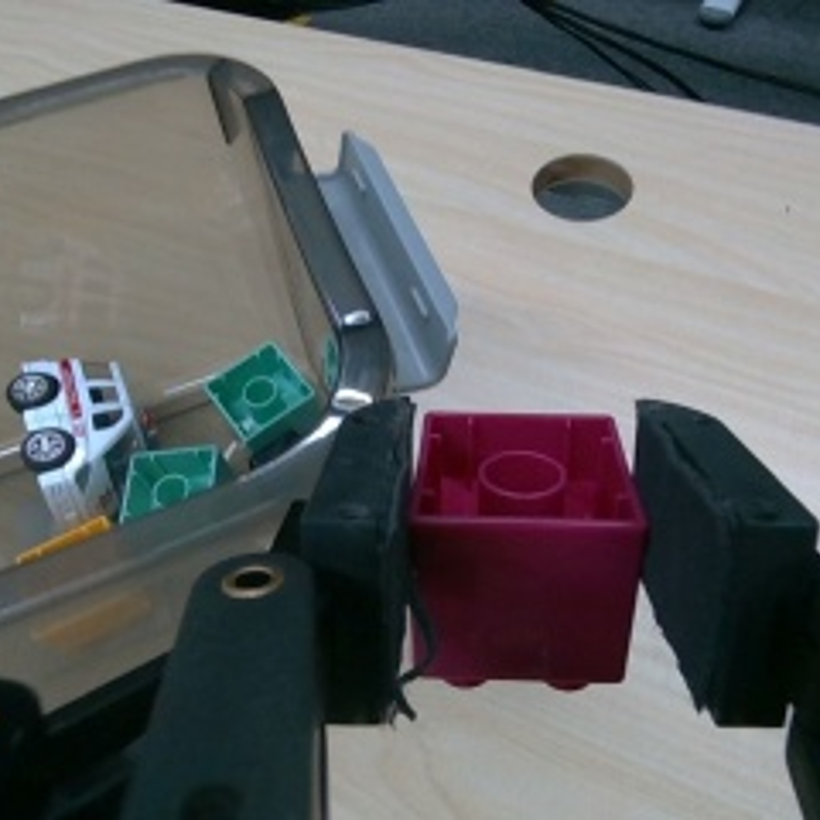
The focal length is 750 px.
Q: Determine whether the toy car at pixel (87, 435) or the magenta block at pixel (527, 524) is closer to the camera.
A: the magenta block
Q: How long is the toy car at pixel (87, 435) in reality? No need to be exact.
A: 6 centimeters
